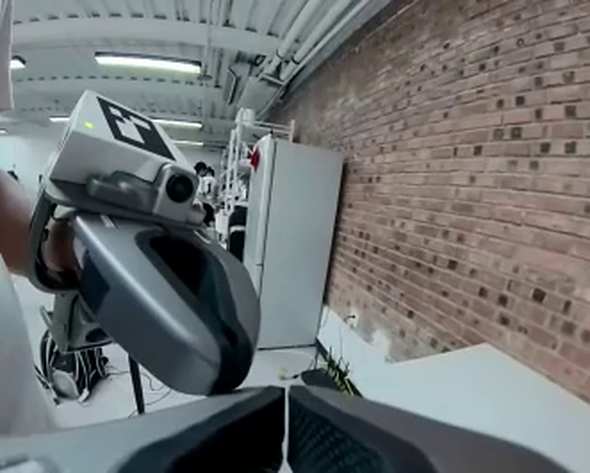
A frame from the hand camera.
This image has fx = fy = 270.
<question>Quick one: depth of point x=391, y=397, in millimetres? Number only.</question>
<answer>550</answer>
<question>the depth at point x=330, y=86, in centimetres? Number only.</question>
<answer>226.7</answer>
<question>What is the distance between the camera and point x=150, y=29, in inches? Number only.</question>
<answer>89.3</answer>
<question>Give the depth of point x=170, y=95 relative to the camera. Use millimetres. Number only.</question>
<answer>4388</answer>
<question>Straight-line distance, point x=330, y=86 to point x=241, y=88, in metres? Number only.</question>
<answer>1.851</answer>
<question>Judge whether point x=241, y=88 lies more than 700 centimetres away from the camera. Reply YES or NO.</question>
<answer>NO</answer>
